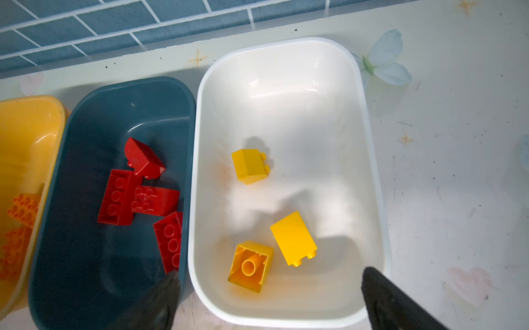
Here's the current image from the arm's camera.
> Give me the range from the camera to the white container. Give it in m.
Approximately 0.250 m.
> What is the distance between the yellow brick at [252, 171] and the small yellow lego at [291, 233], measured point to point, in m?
Approximately 0.074 m.
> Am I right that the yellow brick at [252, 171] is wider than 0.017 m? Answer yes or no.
Yes.
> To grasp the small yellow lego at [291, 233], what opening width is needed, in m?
Approximately 0.032 m.
